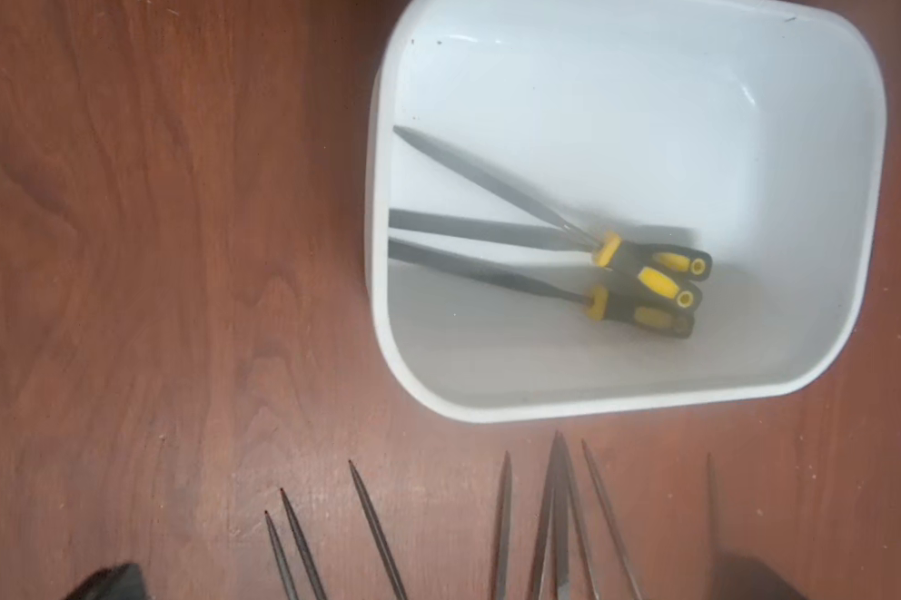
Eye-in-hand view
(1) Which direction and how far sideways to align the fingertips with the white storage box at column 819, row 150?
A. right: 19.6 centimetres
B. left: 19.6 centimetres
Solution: A
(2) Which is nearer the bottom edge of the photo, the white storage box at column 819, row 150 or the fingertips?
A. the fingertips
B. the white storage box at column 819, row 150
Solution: A
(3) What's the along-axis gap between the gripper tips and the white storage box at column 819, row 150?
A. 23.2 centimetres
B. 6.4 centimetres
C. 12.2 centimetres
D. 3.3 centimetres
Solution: A
